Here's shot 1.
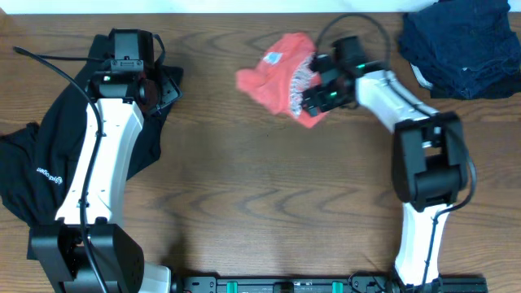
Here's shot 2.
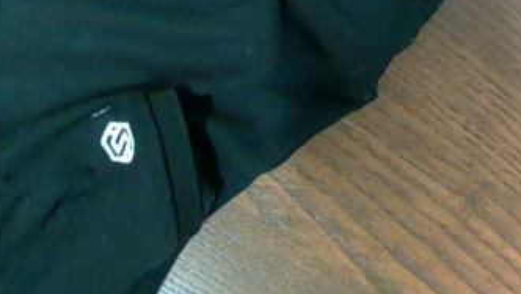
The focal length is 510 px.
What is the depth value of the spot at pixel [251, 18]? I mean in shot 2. 269 mm
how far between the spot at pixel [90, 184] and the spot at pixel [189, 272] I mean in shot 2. 69 mm
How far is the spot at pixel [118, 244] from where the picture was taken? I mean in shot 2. 236 mm
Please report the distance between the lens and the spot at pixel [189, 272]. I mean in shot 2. 265 mm
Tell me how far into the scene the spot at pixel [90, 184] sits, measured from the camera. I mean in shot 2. 237 mm
